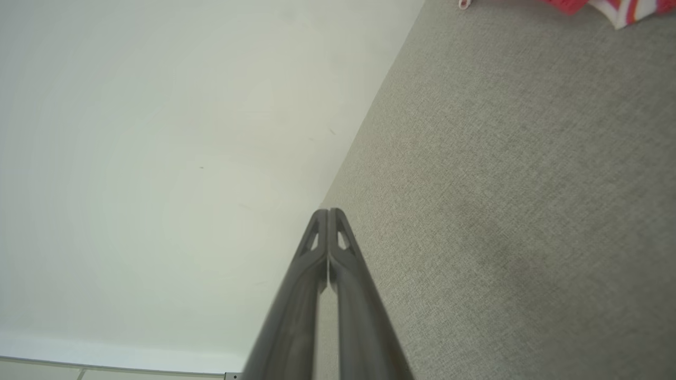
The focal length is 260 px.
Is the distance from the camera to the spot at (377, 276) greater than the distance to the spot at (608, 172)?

Yep.

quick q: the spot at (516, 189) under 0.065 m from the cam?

Nope.

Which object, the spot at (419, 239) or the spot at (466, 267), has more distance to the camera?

The spot at (419, 239).

